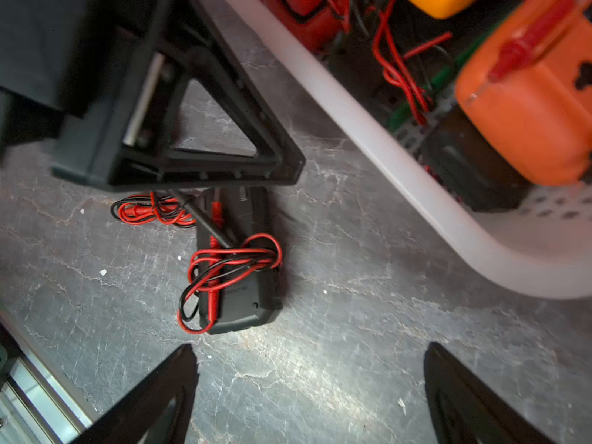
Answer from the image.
- estimated depth of the black multimeter at pixel (239, 284): 8 in
- 3D distance between the spot at (250, 256) and the spot at (508, 340): 8 in
- farther-by the spot at (428, 266) vs the spot at (127, 56): 5 in
- camera-to-white basket at pixel (397, 165) distance: 4 in
- spatial distance the white basket at pixel (397, 165) to the black multimeter at pixel (239, 284): 6 in
- larger camera distance the spot at (250, 256) or the spot at (190, 253): The spot at (190, 253)
- sensor-to-spot at (508, 340) distance: 7 in
- larger camera distance the spot at (411, 349) or the spot at (118, 369): The spot at (118, 369)
